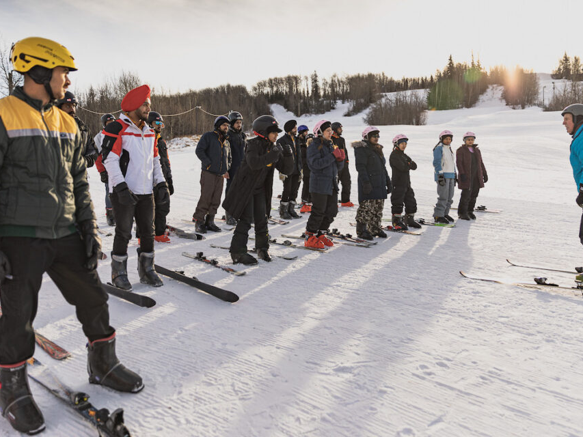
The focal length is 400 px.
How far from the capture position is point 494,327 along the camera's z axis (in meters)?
3.52

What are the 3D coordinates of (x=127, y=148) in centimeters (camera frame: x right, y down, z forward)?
(-172, -73, 415)

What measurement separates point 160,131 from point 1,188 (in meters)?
3.56

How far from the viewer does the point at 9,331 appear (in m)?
2.14

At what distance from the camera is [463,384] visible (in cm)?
266

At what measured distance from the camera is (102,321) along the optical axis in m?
2.46

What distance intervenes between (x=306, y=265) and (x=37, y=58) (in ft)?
13.3

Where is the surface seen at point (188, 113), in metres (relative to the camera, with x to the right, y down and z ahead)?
(-10.49, -10.81, 40.53)

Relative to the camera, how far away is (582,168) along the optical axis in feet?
14.8

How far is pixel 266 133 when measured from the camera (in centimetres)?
523

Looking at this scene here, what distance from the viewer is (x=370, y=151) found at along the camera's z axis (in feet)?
22.2

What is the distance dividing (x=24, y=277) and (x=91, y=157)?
12.1 feet

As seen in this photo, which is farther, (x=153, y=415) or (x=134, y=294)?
(x=134, y=294)

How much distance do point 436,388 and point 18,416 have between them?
2489 millimetres

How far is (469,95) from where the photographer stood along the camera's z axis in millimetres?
64043

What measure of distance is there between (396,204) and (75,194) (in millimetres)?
6263

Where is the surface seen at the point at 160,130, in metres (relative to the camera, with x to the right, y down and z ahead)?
(-1.83, -1.24, 5.52)

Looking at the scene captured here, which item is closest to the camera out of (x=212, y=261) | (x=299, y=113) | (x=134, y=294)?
(x=134, y=294)

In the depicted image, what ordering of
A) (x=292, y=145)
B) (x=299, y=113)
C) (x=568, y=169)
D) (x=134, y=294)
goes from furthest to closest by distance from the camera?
(x=299, y=113) → (x=568, y=169) → (x=292, y=145) → (x=134, y=294)

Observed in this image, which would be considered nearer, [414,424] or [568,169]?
[414,424]

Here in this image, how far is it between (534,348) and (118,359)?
10.3 ft

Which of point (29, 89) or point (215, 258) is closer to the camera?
point (29, 89)

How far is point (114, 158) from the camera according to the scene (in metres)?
4.05
